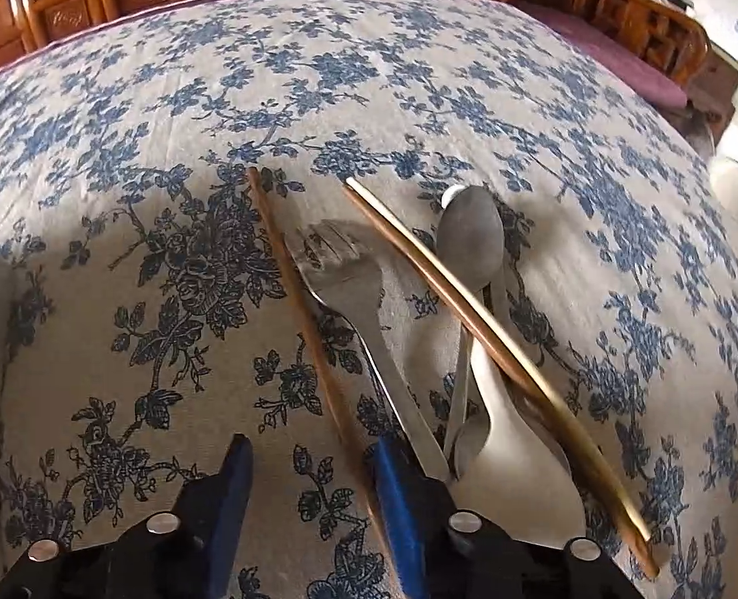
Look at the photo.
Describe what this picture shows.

A gripper with blue-lined jaws is held over a floral tablecloth where chopsticks, a fork and spoons are lying, with wooden furniture in the background.

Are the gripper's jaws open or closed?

Open

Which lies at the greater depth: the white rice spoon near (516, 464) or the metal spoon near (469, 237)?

metal spoon

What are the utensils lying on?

The utensils are lying on a cloth with a blue floral pattern.

